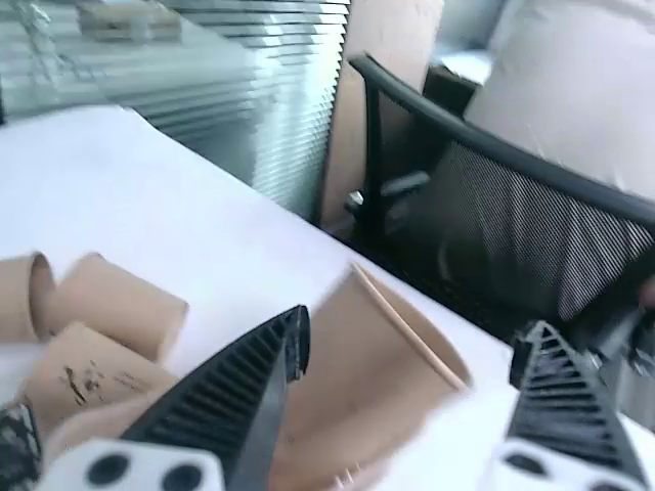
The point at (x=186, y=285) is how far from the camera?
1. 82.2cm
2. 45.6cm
2.
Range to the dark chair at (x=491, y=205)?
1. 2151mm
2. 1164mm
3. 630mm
3.
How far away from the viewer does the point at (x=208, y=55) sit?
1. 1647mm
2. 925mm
2.
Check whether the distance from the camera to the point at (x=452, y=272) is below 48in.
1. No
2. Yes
2.
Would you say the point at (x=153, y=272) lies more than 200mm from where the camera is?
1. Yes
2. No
1.
